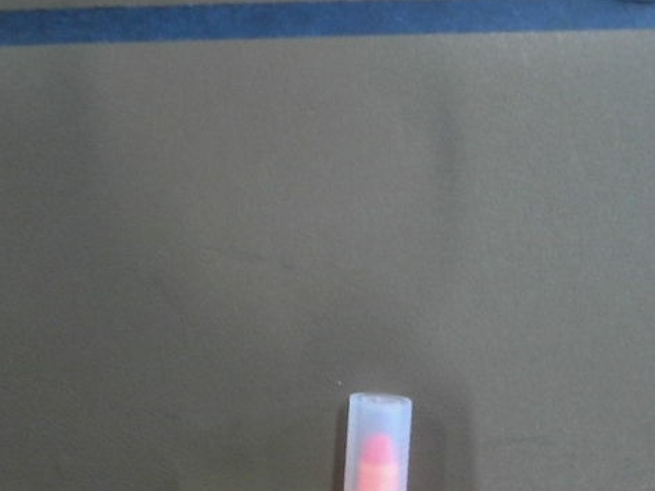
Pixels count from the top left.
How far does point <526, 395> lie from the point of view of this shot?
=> 6.8 in.
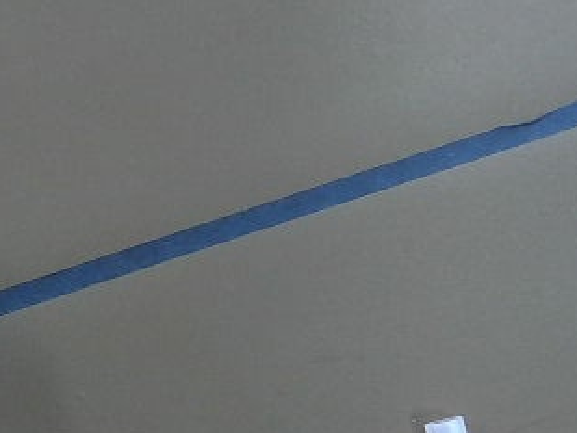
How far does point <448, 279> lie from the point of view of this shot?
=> 13.9 in.
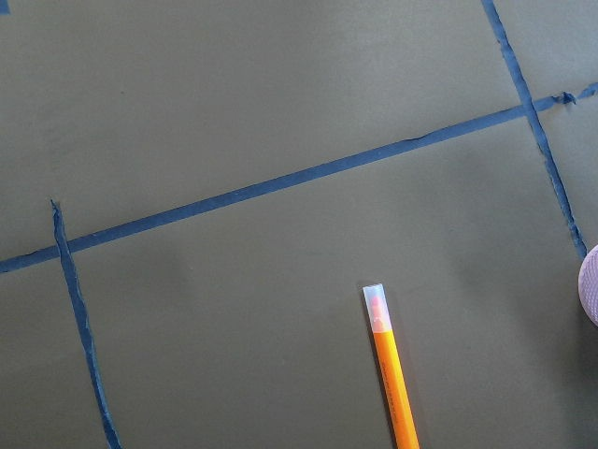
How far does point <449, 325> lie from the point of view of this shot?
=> 13.7 in.
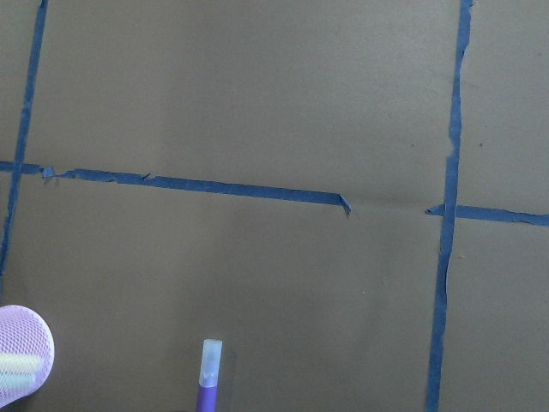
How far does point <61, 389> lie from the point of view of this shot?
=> 14.1 in.
